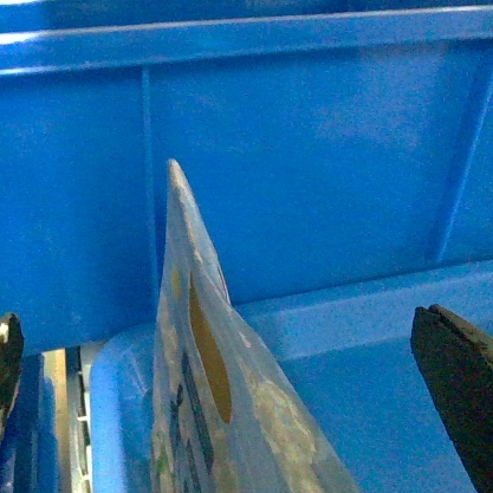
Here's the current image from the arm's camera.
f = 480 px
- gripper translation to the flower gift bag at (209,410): Left: 0.00 m, down: 0.03 m and forward: 0.00 m.
